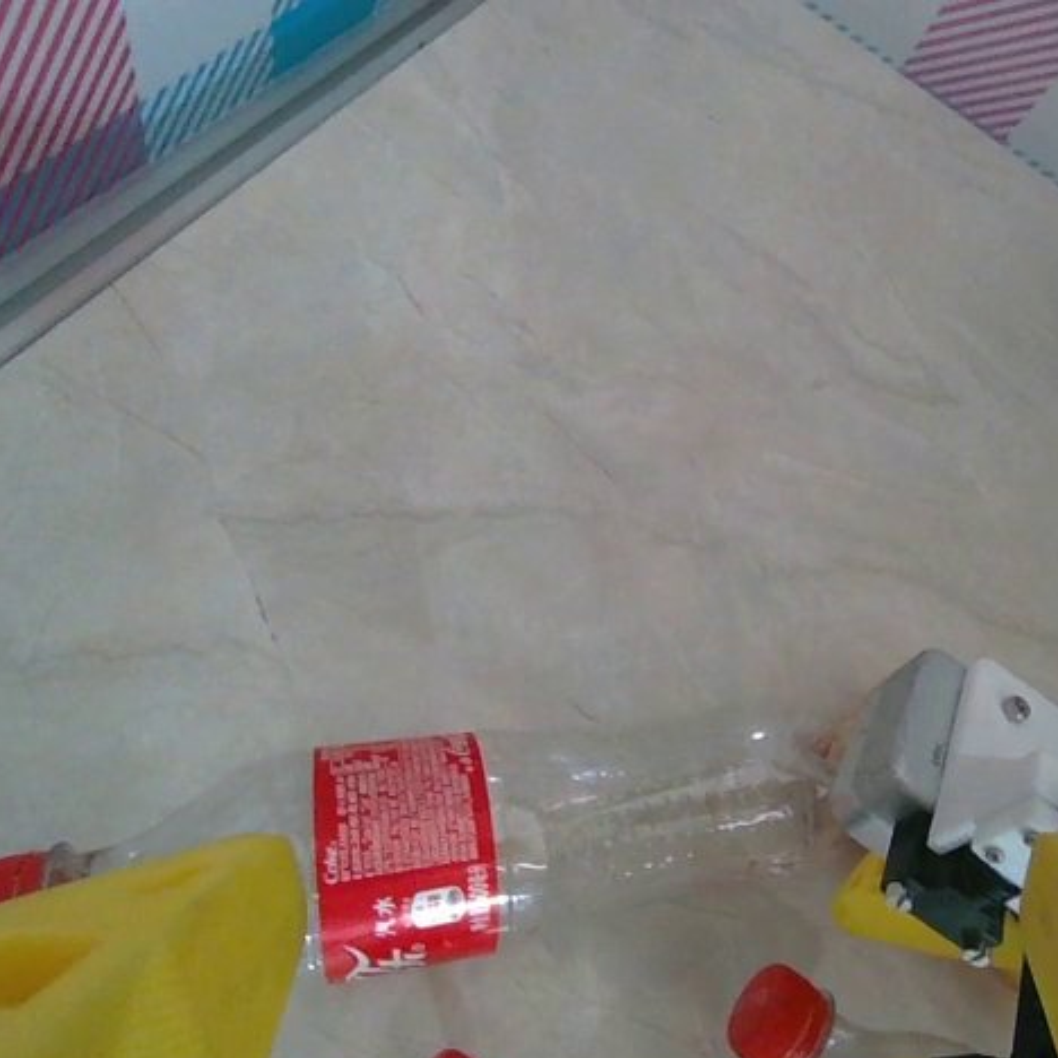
### Starting a slow downward pan at the top of the picture, which would a viewer see before the other: the bottle at column 439, row 846 or the small red cap at column 783, row 1018?
the bottle

### Zoomed in at the bottom of this image and scrolling up, which of the small red cap at column 783, row 1018 or the bottle at column 439, row 846 comes into view first?
the small red cap

### Asked to hand over the right-hand one of the two as seen in the picture, which would you give, the bottle at column 439, row 846 or the small red cap at column 783, row 1018?
the small red cap

### If I crop a thin strip at a time from the right side, which of the small red cap at column 783, row 1018 or the bottle at column 439, row 846 stays in the picture longer?
the bottle

